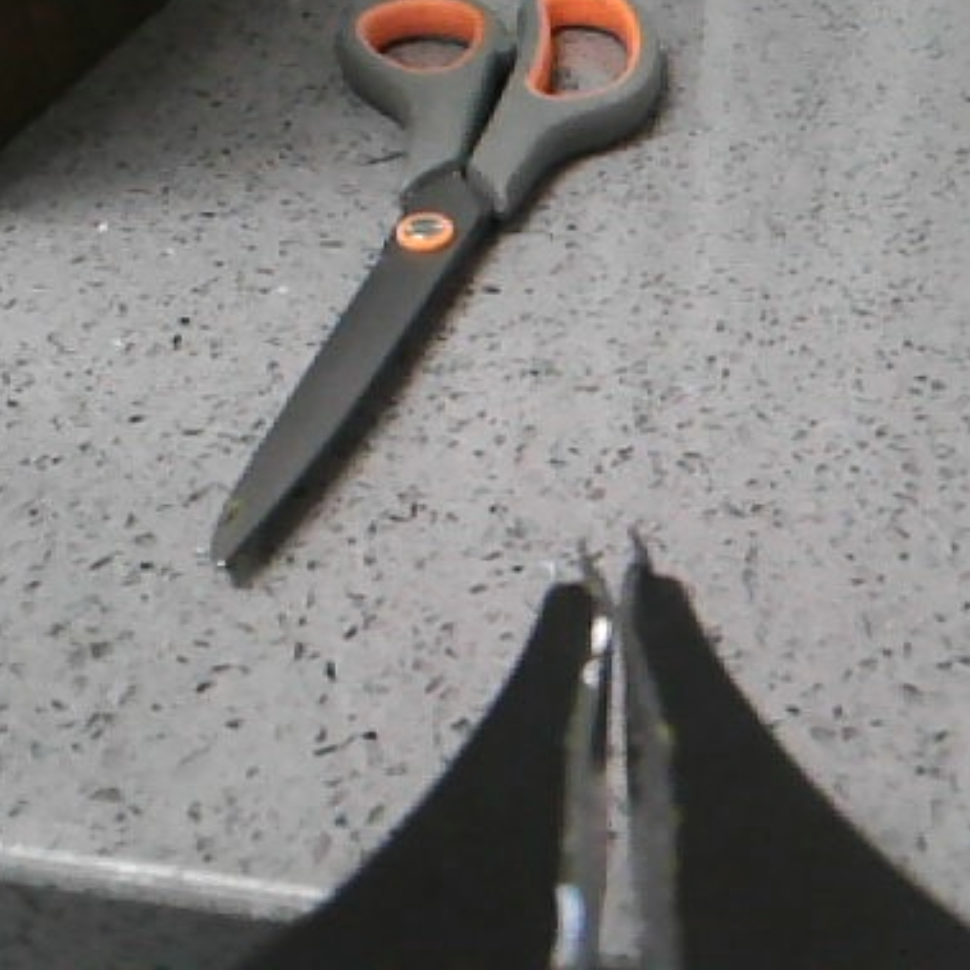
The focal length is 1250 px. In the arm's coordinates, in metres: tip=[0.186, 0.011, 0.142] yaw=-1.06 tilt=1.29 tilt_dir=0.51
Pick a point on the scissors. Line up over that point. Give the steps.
Scissors: at (495, 119)
Going straight down, the gripper lands at: (631, 889)
Error right in the picture ≈ -0.024 m
Error up in the picture ≈ 0.166 m
Picture right, in the arm's axes = (cos(yaw), sin(yaw)) = (cos(-1.06), sin(-1.06)) = (0.489, -0.872)
Picture up, in the arm's axes = (-sin(yaw), cos(yaw)) = (0.872, 0.489)
Move = error right × picture right + error up × picture up = -0.024 × (0.489, -0.872) + 0.166 × (0.872, 0.489) = (0.133, 0.102) m
New position = tip + move = (0.186, 0.011) + (0.133, 0.102) = (0.319, 0.113) m
Distance to move = √(0.133² + 0.102²) = 0.168 m
Lined up before moving (within 0.02 m)? 0.168 ≥ 0.02, so no
